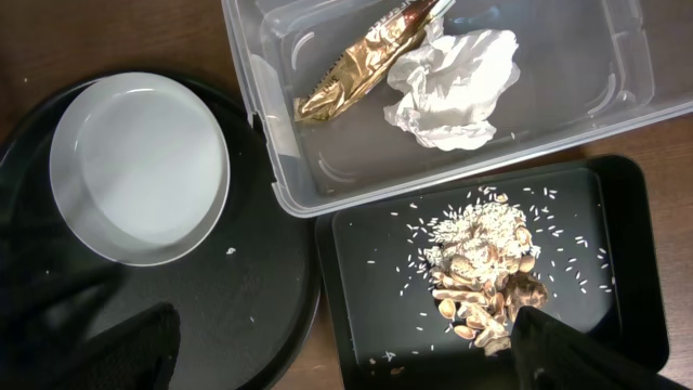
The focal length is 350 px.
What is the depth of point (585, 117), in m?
0.314
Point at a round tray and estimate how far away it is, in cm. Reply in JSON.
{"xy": [242, 294], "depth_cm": 35.3}
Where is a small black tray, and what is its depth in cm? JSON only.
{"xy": [598, 207], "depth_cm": 31.7}
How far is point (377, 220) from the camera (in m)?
0.337
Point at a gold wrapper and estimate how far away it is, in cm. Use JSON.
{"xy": [395, 36], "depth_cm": 30.2}
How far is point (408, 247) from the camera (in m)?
0.335
